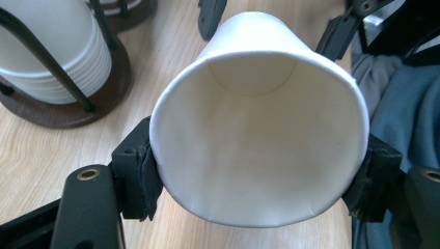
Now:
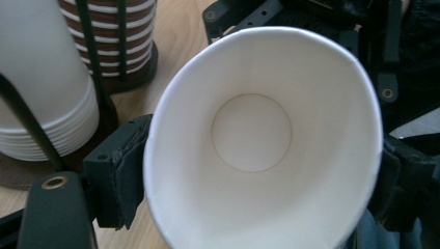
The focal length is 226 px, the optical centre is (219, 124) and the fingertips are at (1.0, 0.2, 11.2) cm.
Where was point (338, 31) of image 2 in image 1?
out of view
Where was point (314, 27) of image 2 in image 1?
out of view
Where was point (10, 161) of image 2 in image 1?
[45, 105]
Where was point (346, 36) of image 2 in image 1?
out of view
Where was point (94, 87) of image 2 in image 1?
[99, 26]
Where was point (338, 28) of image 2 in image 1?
out of view
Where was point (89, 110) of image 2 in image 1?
[100, 49]
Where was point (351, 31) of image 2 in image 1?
out of view
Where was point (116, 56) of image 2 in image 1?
out of view
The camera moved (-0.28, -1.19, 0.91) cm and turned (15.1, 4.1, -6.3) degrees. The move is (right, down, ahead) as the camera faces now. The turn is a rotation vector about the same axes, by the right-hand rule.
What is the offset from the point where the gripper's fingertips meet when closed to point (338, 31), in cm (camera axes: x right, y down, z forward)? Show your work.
In image 1: out of view, so can't triangulate
Estimated depth ≈ 13.5 cm
Right of the camera = (x - centre x) * depth / focal length = (338 - 219) * 13.5 / 226 = 7.1 cm
Down from the camera = (y - centre y) * depth / focal length = (31 - 124) * 13.5 / 226 = -5.6 cm
From the fingertips = (right, down, depth) - fingertips = (7.1, -5.6, 13.5) - (1.0, 0.2, 11.2) = (6.1, -5.8, 2.3) cm
Would the fingertips close on that exact spot? no
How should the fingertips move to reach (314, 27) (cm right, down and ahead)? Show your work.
In image 1: out of view, so can't triangulate
Estimated depth ≈ 13.7 cm
Right of the camera = (x - centre x) * depth / focal length = (314 - 219) * 13.7 / 226 = 5.8 cm
Down from the camera = (y - centre y) * depth / focal length = (27 - 124) * 13.7 / 226 = -5.9 cm
From the fingertips = (right, down, depth) - fingertips = (5.8, -5.9, 13.7) - (1.0, 0.2, 11.2) = (4.8, -6.1, 2.5) cm
Would the fingertips close on that exact spot? no
